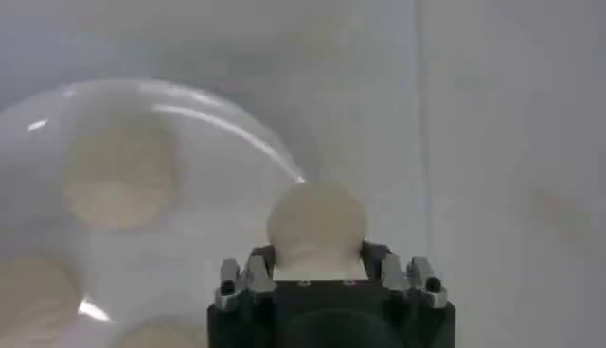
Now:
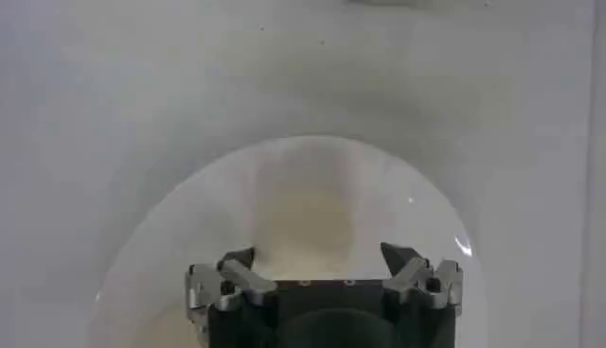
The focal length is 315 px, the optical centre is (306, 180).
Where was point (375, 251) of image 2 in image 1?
[202, 182]
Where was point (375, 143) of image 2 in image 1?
[189, 81]
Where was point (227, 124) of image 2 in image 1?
[16, 72]
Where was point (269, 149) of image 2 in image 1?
[66, 94]
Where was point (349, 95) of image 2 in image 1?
[154, 36]
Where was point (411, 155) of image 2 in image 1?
[230, 90]
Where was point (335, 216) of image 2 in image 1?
[153, 152]
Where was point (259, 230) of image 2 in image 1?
[72, 173]
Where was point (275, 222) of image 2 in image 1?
[87, 164]
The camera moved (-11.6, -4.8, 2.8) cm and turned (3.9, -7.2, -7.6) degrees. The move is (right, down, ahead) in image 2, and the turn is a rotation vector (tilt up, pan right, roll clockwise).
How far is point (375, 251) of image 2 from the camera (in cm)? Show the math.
Same point in image 1: (202, 182)
Lens distortion: small
Corrected for the turn = (202, 182) rotated by (-3.9, 7.2, 7.6) degrees = (243, 192)
Disparity in x = 243 - 375 = -132 px
Pixels from centre = 243 - 306 = -63 px
Depth = (focal length * move right - pixels from centre * move ahead) / disparity = (315 * (-11.6) - (-63) * 2.8) / (-132) = (-3654 - (-176.4)) / (-132) = -3477.6 / (-132) = 26.3 cm
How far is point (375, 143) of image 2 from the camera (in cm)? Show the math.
Same point in image 1: (189, 81)
Lens distortion: small
Corrected for the turn = (189, 81) rotated by (-3.9, 7.2, 7.6) degrees = (246, 96)
Disparity in x = 246 - 375 = -129 px
Pixels from centre = 246 - 306 = -60 px
Depth = (focal length * move right - pixels from centre * move ahead) / disparity = (315 * (-11.6) - (-60) * 2.8) / (-129) = (-3654 - (-168)) / (-129) = -3486 / (-129) = 27.0 cm
